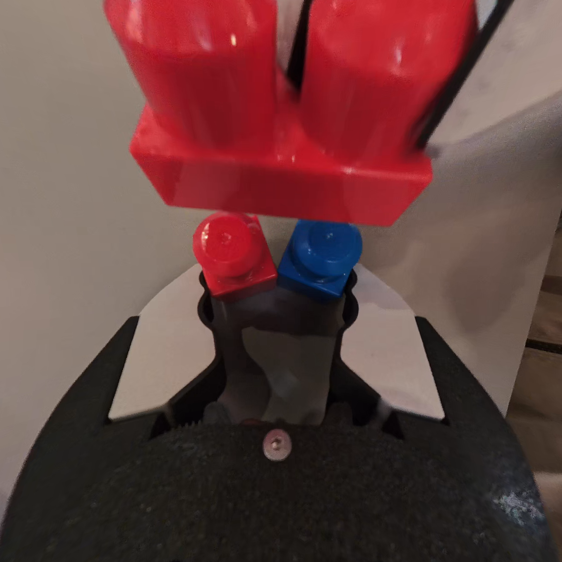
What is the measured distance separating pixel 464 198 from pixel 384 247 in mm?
66

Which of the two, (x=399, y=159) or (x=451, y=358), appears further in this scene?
(x=451, y=358)

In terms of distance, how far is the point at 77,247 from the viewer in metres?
0.144

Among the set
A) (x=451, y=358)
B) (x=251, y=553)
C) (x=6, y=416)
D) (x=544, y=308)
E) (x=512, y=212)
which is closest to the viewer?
(x=251, y=553)

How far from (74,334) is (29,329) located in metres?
0.025

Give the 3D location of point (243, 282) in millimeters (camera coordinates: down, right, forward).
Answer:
(0, -16, 101)

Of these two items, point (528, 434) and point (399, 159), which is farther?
point (528, 434)

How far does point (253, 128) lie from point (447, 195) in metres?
0.164

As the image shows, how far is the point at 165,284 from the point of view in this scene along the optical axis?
0.465 feet

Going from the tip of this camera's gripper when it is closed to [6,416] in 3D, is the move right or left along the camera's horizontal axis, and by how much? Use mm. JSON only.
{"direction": "left", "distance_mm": 146}

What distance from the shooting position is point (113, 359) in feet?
0.234

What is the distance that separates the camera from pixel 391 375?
67mm

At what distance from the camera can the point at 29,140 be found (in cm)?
15.5

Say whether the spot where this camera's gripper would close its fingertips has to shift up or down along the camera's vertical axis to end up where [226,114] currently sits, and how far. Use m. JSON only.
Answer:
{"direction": "up", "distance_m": 0.020}

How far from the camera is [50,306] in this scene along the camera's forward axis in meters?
0.137

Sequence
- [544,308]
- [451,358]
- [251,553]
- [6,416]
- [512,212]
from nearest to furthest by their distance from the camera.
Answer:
[251,553] → [451,358] → [6,416] → [512,212] → [544,308]

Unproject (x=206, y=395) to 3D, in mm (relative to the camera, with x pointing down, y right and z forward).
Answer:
(34, -22, 70)

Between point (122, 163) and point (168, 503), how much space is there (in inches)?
7.17

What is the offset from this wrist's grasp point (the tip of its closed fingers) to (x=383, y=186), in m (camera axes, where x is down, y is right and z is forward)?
(-0.011, 0.023, -0.093)

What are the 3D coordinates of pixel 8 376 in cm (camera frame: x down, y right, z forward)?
(5.3, -15.0, 13.0)

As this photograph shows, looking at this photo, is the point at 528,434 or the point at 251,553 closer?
the point at 251,553

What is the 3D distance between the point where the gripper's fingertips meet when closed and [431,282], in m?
0.095

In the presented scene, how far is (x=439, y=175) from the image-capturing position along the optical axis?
0.524 ft

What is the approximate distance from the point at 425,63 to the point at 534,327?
25.4 cm

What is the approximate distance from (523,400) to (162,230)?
288mm

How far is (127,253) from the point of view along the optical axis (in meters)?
0.144

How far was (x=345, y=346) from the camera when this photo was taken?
7.6 centimetres
